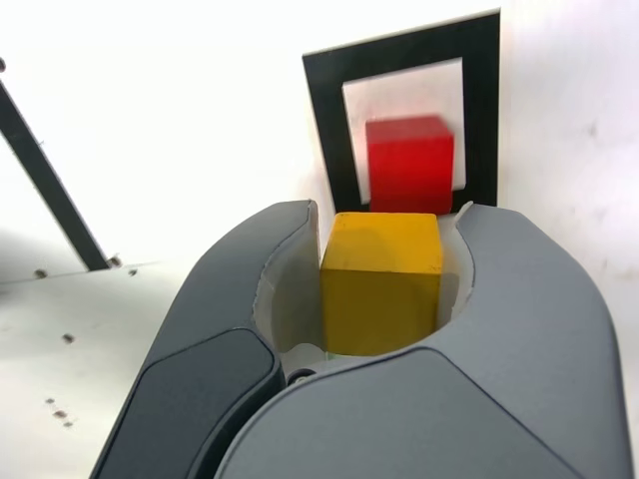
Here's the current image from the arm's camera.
The depth of the red cube seen at (409, 162) is 7 in.
The camera is separated from the spot at (57, 234) by 11 in.
From where the picture was taken, the spot at (617, 67) is about 8 in away.
Of the spot at (371, 189) and the spot at (124, 310), the one with the larger depth is the spot at (124, 310).
The actual distance between the red cube seen at (409, 162) and the spot at (57, 234) is close to 10 in.
Looking through the camera, the spot at (472, 56) is about 8 in away.
